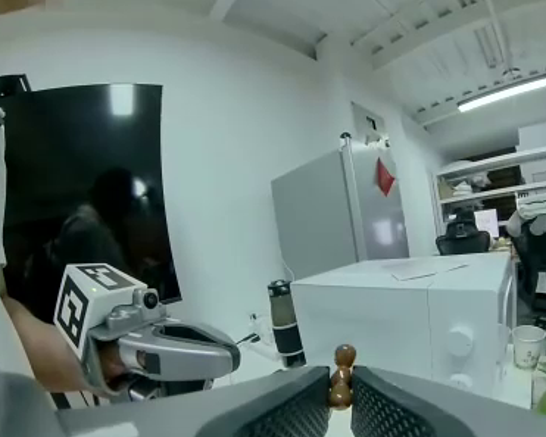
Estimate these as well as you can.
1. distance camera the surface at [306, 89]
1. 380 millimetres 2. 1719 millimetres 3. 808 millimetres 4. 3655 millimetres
2.
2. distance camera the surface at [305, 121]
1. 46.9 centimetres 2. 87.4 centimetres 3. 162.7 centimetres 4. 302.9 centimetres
3.
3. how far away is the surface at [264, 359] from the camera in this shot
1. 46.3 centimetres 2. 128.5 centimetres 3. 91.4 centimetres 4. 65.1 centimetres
4.
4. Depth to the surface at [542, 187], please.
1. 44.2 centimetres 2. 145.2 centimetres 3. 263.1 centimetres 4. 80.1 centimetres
2.
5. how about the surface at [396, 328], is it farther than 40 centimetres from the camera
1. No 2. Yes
1.
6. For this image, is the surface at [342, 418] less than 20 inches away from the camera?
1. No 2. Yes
2.
